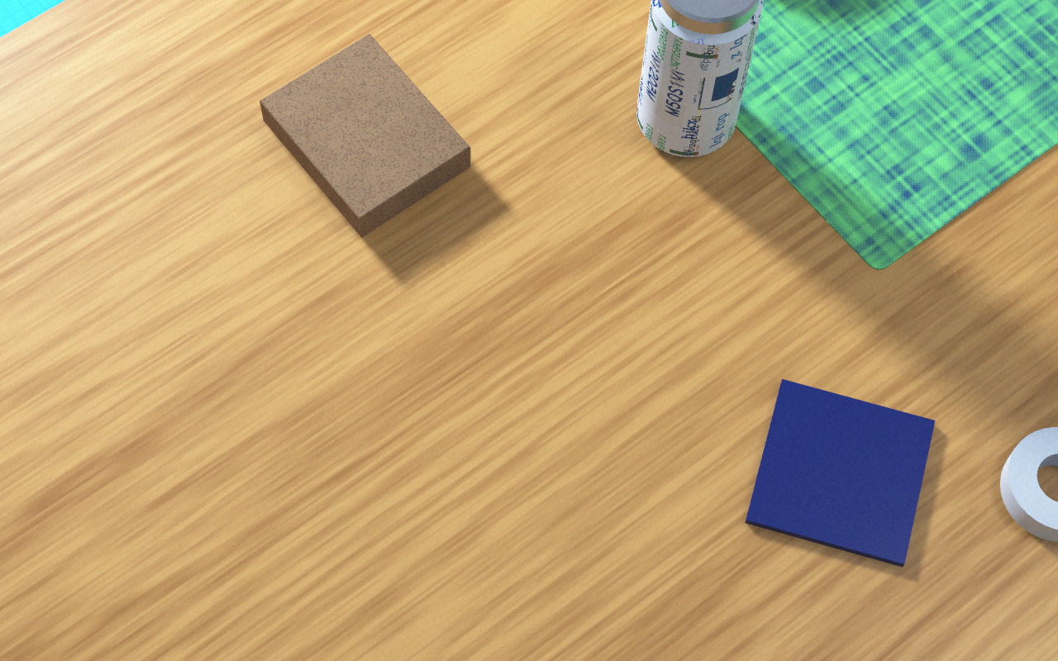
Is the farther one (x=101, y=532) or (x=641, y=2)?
(x=641, y=2)

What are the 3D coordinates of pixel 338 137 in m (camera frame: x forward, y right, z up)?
(1.181, -0.122, 0.123)

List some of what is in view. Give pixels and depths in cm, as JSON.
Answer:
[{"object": "tile", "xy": [841, 473], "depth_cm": 110.9}]

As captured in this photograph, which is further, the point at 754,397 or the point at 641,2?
the point at 641,2

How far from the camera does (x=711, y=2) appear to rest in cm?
107.7

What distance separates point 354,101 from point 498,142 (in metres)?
0.098

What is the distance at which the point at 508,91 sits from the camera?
1.230 meters

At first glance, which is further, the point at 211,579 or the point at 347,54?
the point at 347,54

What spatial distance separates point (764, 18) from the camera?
49.54 inches

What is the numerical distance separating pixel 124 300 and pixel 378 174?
0.178m

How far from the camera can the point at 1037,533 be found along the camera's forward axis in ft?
3.595

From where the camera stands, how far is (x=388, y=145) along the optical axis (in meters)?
1.179

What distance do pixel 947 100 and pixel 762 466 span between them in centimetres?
30.0

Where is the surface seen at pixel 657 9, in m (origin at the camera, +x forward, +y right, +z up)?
(1.097, 0.076, 0.191)

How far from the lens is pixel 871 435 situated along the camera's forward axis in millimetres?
1120

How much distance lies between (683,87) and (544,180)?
0.120 metres

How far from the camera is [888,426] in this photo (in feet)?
3.683

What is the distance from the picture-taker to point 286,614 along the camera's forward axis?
3.507 ft
